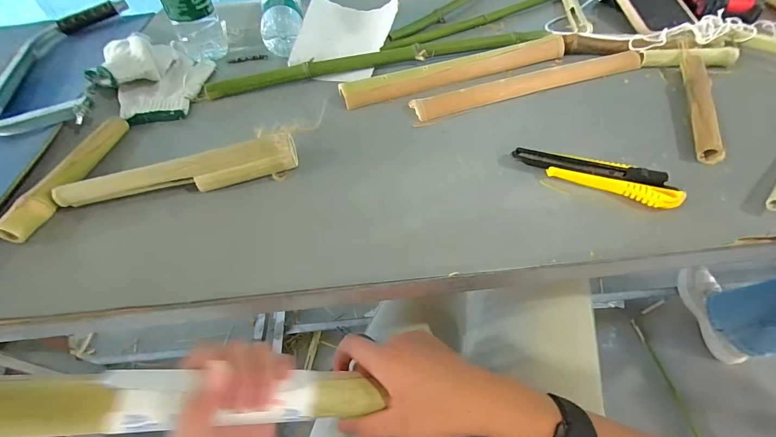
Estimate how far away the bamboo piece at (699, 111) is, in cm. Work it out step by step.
Endpoints: (683, 43), (705, 164)
Physical size ≈ 14.3 cm
Size in pixels = √((705 − 683)² + (164 − 43)²) = 123 px
Focal length ≈ 350 px
Distance = focal length × physical size / size in pixels = 350 × 14.3 / 123 = 40.7 cm
